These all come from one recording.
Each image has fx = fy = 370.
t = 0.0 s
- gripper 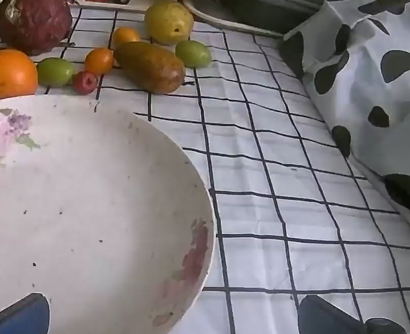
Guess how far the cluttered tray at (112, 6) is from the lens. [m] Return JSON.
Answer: {"value_m": 0.448}
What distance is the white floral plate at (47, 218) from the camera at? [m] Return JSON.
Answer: {"value_m": 0.215}
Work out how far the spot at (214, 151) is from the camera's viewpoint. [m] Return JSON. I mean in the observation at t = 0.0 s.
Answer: {"value_m": 0.304}
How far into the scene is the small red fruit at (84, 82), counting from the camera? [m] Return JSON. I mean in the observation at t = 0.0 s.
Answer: {"value_m": 0.314}
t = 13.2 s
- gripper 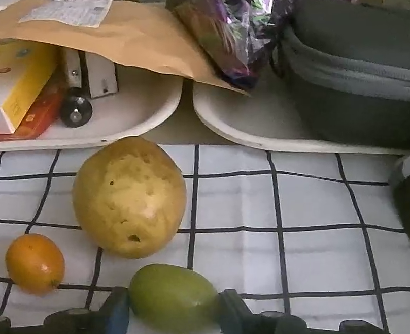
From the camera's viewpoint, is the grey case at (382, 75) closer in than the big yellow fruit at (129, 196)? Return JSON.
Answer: {"value": false}
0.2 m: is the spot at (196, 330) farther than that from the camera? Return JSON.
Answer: {"value": false}
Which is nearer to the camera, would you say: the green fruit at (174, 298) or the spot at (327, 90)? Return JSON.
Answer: {"value": "green fruit at (174, 298)"}
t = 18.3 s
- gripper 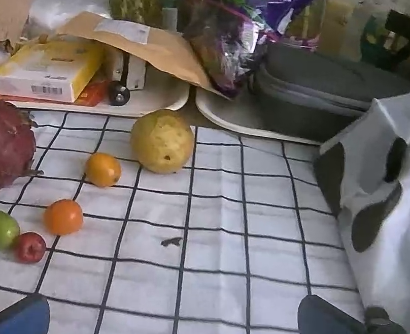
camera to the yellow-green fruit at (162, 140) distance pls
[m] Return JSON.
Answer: {"value_m": 0.306}
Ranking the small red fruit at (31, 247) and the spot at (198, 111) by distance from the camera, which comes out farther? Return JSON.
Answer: {"value": "spot at (198, 111)"}
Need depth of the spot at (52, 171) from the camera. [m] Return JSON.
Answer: {"value_m": 0.319}
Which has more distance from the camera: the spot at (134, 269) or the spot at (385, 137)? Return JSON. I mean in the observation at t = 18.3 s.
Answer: {"value": "spot at (385, 137)"}
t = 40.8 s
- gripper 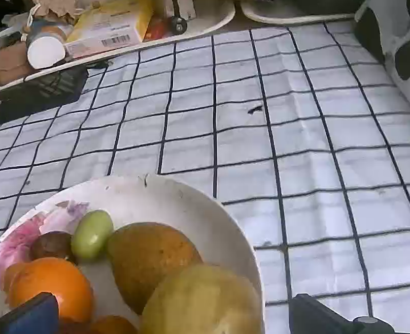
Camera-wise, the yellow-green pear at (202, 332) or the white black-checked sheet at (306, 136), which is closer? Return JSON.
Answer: {"value": "yellow-green pear"}
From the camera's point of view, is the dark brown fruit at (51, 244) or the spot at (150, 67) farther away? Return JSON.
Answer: {"value": "spot at (150, 67)"}
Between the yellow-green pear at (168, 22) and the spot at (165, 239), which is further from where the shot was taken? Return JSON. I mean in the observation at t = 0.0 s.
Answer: {"value": "yellow-green pear at (168, 22)"}
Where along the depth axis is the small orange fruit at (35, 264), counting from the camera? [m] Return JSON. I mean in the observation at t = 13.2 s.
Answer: {"value_m": 0.159}
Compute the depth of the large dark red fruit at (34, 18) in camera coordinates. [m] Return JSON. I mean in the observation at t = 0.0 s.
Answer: {"value_m": 0.317}
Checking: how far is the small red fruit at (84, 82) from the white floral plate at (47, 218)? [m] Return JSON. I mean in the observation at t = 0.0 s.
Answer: {"value_m": 0.144}
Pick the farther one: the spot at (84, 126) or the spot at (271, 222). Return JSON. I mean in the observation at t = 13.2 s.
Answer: {"value": "spot at (84, 126)"}
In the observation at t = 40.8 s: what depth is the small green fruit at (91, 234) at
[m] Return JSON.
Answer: {"value_m": 0.237}
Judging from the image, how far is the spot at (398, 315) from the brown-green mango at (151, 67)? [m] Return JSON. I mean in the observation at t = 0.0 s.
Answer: {"value_m": 0.281}
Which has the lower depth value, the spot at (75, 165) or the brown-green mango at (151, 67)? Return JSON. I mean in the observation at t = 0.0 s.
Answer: {"value": "spot at (75, 165)"}
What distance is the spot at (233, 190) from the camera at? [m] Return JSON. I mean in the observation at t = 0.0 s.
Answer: {"value_m": 0.276}
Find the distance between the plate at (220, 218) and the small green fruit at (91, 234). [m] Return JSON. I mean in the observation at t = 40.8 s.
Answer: {"value_m": 0.084}
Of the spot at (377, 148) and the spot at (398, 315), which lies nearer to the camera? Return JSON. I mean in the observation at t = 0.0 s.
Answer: {"value": "spot at (398, 315)"}
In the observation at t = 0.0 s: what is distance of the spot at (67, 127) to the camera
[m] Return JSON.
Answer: {"value_m": 0.261}
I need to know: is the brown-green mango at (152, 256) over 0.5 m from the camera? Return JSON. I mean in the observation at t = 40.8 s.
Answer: {"value": false}
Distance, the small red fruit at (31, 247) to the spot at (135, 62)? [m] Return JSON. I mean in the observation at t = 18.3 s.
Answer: {"value_m": 0.268}
